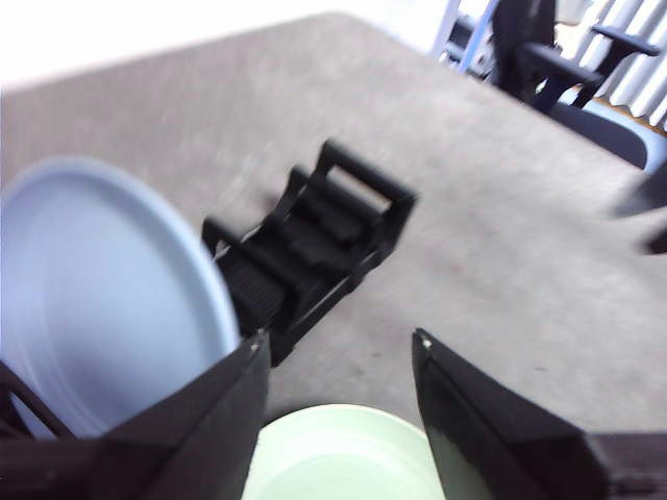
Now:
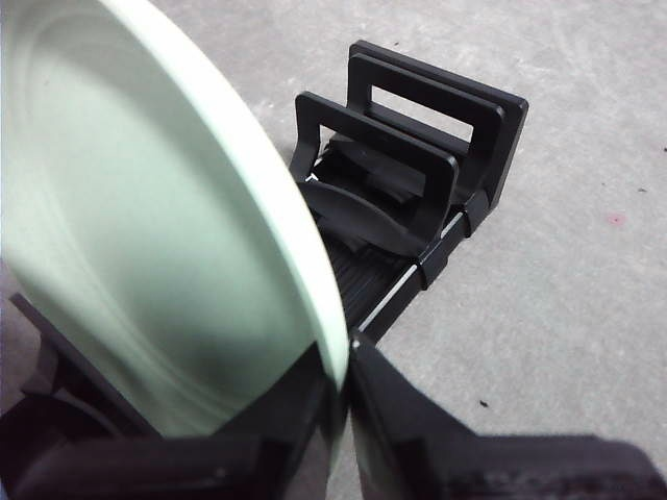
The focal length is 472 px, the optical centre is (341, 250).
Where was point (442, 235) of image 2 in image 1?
[363, 263]
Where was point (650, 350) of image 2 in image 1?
[463, 338]
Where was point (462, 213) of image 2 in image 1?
[375, 252]
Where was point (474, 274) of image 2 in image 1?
[377, 288]
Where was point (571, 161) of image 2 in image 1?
[439, 232]
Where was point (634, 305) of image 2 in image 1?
[459, 315]
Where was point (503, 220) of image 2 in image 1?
[397, 259]
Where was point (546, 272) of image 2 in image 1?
[416, 292]
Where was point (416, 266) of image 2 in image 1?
[347, 277]
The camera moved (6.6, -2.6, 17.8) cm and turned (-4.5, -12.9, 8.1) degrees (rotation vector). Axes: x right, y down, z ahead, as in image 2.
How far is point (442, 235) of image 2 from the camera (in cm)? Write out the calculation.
Same point in image 1: (363, 263)
Lens distortion: small
Corrected for the turn = (363, 263) rotated by (4.5, 12.9, -8.1) degrees = (471, 215)
Disparity in x = 471 - 442 = 29 px
Pixels from centre = 471 - 341 = 130 px
Depth = (focal length * move right - pixels from centre * move ahead) / disparity = (472 * 6.6 - 130 * 17.8) / 29 = (3115.2 - 2314) / 29 = 801.2 / 29 = 27.6 cm
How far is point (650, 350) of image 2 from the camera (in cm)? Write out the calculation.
Same point in image 1: (463, 338)
Lens distortion: small
Corrected for the turn = (463, 338) rotated by (4.5, 12.9, -8.1) degrees = (593, 279)
Disparity in y = 279 - 350 = -71 px
Pixels from centre = 279 - 250 = 29 px
Depth = (focal length * move down - pixels from centre * move ahead) / disparity = (472 * (-2.6) - 29 * 17.8) / (-71) = (-1227.2 - 516.2) / (-71) = -1743.4 / (-71) = 24.6 cm
